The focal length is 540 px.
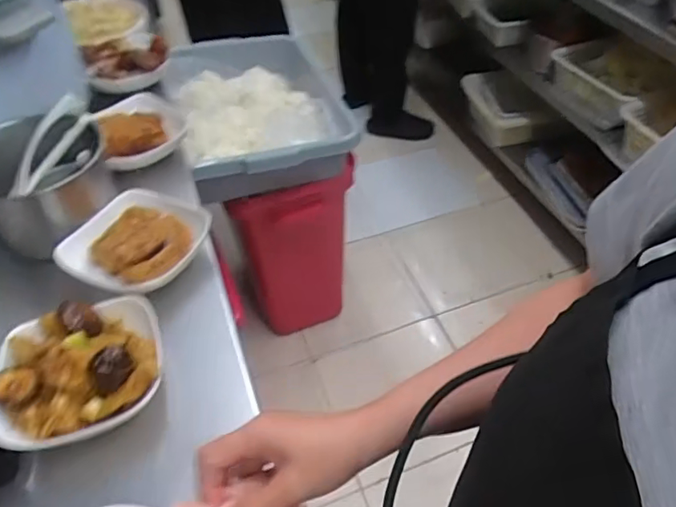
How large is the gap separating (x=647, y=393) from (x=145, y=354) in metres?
0.49

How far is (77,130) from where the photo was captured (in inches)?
28.81

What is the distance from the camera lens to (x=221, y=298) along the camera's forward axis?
67.5 centimetres

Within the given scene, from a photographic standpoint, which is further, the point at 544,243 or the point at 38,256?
the point at 544,243

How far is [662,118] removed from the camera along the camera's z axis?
1.36m

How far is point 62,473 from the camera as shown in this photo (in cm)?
57.6

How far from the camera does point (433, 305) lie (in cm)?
168.2

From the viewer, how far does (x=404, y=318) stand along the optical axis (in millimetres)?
1645

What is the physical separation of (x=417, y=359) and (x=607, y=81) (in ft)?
3.37

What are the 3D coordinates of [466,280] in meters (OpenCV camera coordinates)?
(0.421, 0.088, 1.746)

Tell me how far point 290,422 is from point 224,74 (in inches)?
52.08

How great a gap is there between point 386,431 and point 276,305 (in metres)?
1.13

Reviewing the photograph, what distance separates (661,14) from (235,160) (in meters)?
1.21

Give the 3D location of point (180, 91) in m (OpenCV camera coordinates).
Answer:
(-0.395, -0.409, 1.405)

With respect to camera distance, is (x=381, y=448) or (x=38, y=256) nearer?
(x=381, y=448)

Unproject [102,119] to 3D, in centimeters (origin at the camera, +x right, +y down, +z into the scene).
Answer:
(-34.2, -19.6, 82.0)

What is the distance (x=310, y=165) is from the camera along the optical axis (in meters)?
1.14

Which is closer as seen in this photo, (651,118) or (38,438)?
(38,438)

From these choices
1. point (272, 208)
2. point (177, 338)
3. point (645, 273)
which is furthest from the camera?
point (272, 208)

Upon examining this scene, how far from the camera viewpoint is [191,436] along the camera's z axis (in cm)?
61.8

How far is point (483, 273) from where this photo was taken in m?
1.76

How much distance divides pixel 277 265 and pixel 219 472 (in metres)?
1.02

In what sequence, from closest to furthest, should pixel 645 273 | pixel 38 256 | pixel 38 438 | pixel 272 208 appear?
pixel 645 273
pixel 38 438
pixel 38 256
pixel 272 208
